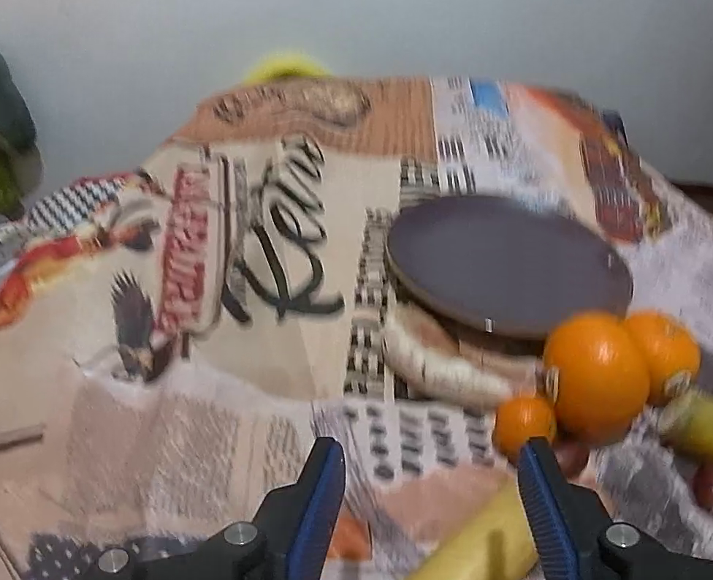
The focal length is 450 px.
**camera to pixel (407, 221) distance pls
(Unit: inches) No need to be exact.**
Around 14 inches.

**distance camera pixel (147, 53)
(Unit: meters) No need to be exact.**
Depth: 1.12 meters.

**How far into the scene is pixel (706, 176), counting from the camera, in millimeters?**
That's 1697 millimeters.

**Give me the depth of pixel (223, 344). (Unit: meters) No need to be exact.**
I'd estimate 0.26 meters.

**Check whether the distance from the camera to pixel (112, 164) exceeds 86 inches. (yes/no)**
no

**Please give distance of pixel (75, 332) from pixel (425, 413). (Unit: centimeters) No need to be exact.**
Approximately 24 centimeters.

